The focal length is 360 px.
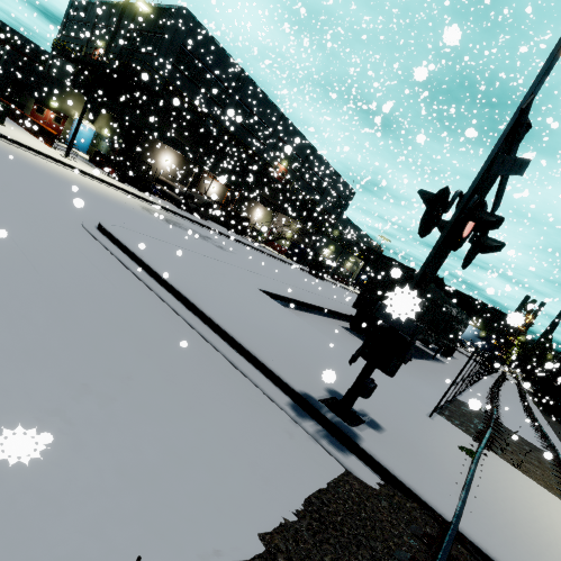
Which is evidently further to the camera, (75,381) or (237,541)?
(75,381)

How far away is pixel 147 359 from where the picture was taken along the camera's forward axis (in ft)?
16.0

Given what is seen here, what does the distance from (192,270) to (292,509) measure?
314 inches

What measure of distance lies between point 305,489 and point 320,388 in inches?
107

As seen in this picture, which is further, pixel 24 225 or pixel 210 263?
pixel 210 263

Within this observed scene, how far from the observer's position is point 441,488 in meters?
5.24

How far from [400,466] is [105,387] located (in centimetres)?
422

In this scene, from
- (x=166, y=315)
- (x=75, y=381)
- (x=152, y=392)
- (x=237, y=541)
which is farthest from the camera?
(x=166, y=315)

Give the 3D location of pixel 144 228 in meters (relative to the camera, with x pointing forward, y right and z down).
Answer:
(14.59, -5.58, -2.07)

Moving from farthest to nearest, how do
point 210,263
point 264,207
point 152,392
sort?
point 264,207 > point 210,263 > point 152,392

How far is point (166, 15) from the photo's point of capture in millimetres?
33198

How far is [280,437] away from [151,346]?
2.31 m

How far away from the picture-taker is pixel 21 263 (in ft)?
18.5

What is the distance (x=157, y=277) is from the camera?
830 centimetres

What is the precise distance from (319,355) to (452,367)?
2409cm

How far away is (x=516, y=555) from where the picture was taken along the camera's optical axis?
14.9ft

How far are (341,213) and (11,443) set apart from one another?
66348 mm

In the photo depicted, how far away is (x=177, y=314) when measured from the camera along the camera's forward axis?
7.18 m

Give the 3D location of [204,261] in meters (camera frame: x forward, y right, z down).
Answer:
(12.99, -2.80, -0.65)

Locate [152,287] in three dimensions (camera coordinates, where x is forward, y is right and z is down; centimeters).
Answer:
(775, -282, 17)

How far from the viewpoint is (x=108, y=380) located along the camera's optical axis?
395 cm

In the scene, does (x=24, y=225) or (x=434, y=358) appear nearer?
(x=24, y=225)

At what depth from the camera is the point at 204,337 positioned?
6.68 m
